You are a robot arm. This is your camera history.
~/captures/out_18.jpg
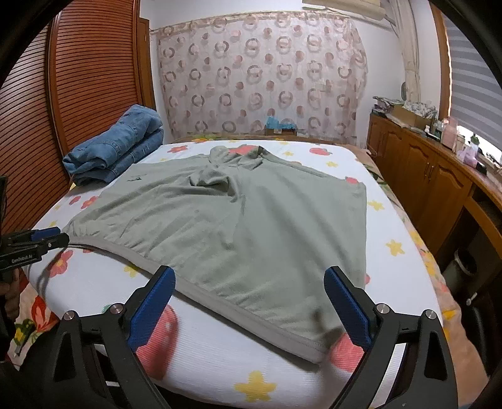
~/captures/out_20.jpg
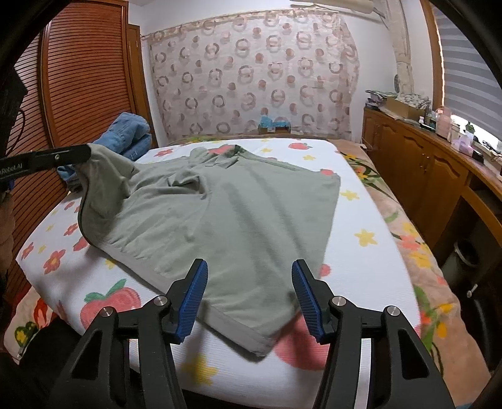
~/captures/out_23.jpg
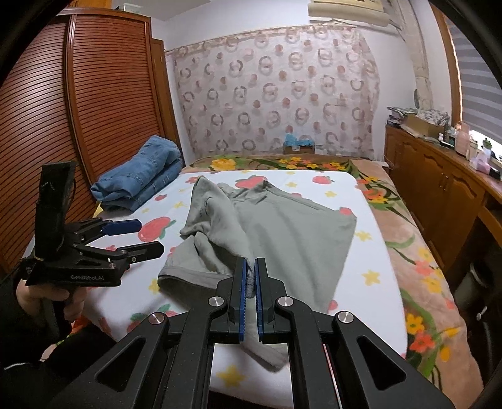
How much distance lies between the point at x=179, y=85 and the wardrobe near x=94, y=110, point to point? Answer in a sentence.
I get 5.2 ft.
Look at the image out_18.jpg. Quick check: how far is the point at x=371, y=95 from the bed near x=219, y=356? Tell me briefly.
About 7.8 ft, straight-line.
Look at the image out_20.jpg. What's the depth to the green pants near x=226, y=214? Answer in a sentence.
It's roughly 0.6 ft from the lens.
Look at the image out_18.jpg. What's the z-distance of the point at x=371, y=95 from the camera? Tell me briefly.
About 5.0 ft.
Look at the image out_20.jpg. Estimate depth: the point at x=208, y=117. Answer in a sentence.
The depth is 6.6 ft.
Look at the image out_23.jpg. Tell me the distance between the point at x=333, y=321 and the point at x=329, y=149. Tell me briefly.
Just about 7.2 ft.
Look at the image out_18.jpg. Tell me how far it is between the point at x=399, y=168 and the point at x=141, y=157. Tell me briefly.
Estimated: 5.8 ft.
